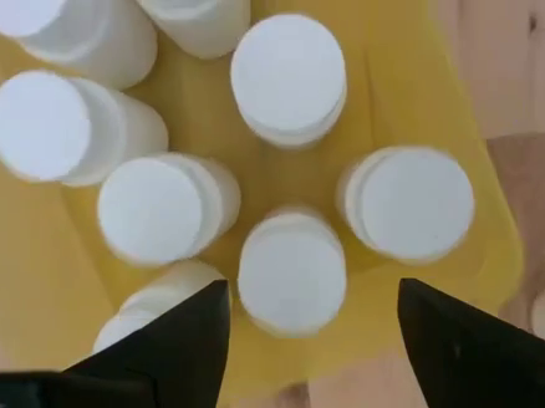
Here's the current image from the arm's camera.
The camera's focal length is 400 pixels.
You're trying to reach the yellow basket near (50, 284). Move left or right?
The answer is left.
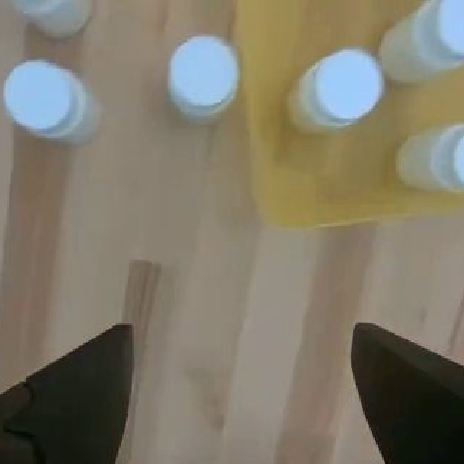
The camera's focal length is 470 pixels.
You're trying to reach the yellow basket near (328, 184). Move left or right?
The answer is right.
